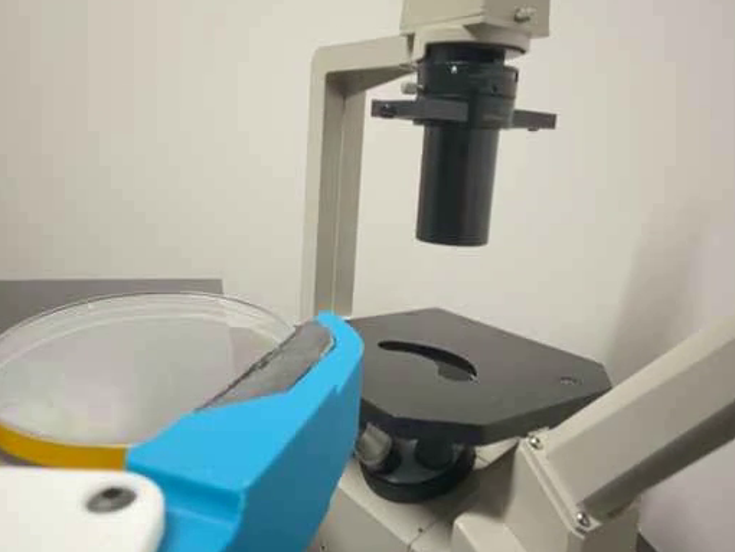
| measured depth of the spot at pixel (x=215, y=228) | 93.9 centimetres. |
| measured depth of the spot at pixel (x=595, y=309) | 62.3 centimetres. |
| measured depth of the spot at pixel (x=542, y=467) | 32.1 centimetres. |
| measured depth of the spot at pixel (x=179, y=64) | 88.0 centimetres. |
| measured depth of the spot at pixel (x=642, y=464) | 28.1 centimetres. |
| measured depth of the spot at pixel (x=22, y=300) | 57.9 centimetres. |
